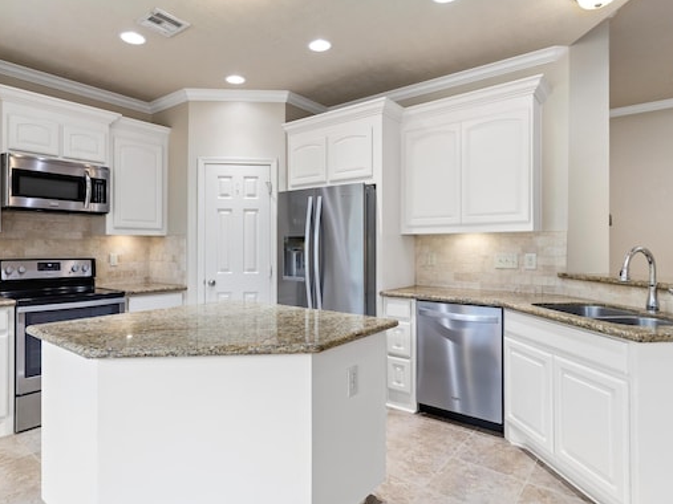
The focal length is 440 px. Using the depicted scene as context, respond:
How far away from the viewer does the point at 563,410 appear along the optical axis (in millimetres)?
2356

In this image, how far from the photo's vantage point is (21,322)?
2.76 meters

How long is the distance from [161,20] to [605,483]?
344 cm

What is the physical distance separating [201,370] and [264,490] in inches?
20.0

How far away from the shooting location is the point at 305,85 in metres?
3.87

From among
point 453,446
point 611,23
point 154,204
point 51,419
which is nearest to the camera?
point 51,419

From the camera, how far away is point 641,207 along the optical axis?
532 cm

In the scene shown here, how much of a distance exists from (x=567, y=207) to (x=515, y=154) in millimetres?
559

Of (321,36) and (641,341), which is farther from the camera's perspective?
(321,36)

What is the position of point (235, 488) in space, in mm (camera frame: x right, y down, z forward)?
(-373, 873, 1600)

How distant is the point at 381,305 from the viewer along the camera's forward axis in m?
3.46

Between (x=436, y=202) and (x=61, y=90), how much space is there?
3.23 meters

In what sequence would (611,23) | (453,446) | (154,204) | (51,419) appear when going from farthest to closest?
(154,204) > (611,23) > (453,446) > (51,419)

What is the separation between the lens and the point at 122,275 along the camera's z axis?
4059 millimetres

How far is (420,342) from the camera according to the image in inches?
129

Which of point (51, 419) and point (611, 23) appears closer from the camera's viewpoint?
point (51, 419)

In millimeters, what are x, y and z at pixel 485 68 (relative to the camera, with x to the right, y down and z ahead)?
(1146, -1429, 3577)

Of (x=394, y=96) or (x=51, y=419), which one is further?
(x=394, y=96)

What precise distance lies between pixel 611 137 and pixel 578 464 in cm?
448

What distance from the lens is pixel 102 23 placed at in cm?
271

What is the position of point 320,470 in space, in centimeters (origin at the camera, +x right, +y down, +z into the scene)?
(-6, 83, 169)

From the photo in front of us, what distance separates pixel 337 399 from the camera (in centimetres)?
178

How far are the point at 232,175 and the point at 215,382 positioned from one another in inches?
107
